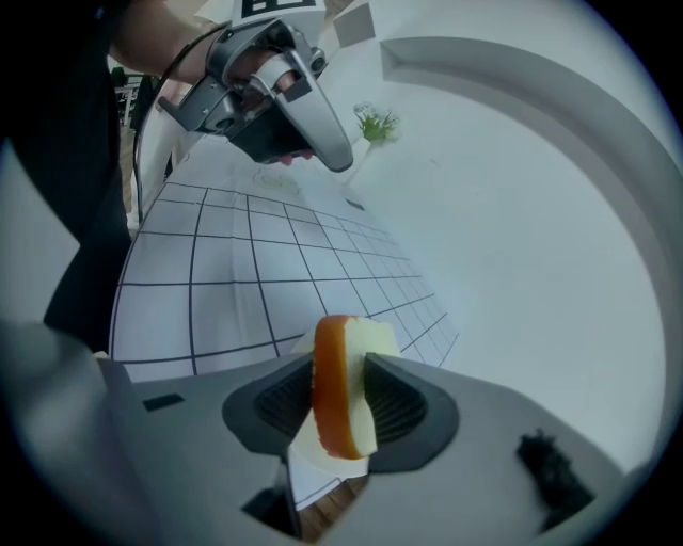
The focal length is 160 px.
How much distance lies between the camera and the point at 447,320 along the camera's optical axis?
0.392m

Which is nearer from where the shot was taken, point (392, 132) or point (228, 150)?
point (228, 150)

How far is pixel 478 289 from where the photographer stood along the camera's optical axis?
13.88 inches

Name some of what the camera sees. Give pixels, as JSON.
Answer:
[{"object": "plate", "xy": [302, 446]}]

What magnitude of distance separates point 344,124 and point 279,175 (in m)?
0.614

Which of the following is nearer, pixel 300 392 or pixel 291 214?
pixel 300 392

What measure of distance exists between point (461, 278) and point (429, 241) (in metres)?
0.147

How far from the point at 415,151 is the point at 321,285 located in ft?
1.895

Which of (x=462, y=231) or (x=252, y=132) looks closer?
(x=252, y=132)

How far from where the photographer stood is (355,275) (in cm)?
27.8

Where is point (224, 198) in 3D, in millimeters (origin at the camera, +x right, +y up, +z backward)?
(-187, 115, -208)

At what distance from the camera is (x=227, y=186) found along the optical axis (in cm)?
23.0

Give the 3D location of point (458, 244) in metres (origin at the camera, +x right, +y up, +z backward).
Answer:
(0.325, 0.075, -0.392)

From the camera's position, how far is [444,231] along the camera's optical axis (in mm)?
420

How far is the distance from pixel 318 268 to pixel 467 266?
403 millimetres

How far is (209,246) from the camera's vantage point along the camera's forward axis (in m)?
0.153

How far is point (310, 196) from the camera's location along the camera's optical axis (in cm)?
37.6

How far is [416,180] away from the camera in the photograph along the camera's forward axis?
47.0 cm
